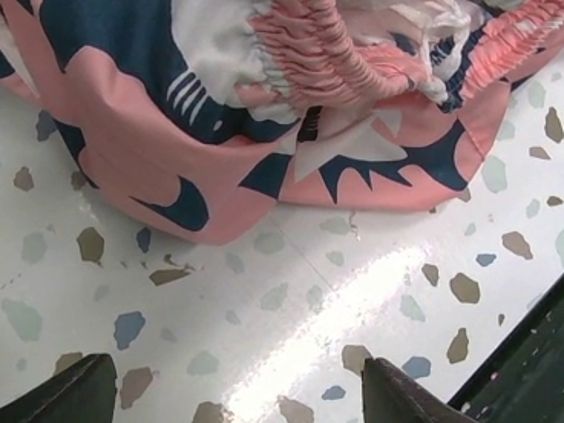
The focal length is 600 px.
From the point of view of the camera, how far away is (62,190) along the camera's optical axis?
0.901ft

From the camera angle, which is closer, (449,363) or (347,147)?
(347,147)

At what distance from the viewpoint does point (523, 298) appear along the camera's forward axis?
1.057 ft

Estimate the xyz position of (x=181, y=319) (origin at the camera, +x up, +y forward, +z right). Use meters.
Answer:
(-0.051, 0.276, -0.047)

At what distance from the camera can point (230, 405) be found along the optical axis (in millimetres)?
274

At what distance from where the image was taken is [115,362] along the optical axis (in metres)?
0.265

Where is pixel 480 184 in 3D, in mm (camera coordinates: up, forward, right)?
(14, 329, 108)

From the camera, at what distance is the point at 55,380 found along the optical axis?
0.118 metres

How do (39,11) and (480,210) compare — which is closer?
(39,11)

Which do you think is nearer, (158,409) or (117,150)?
(117,150)

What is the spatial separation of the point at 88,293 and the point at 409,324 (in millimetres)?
159

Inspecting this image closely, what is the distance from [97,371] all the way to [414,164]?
202 mm

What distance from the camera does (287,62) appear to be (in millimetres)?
145

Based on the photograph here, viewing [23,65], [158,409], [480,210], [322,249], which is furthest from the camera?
[480,210]

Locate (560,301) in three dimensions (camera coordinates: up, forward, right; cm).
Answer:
(-4.9, 32.6, 15.3)

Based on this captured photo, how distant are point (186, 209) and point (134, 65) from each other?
56 mm

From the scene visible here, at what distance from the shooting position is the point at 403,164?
11.40 inches

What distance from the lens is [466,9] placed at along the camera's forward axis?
9.36 inches

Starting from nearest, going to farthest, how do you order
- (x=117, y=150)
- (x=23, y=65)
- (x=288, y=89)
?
(x=288, y=89) < (x=117, y=150) < (x=23, y=65)

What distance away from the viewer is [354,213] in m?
0.307

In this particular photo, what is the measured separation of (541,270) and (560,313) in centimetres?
2.5

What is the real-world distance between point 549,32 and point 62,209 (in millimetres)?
211

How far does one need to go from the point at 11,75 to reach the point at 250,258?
0.130 meters
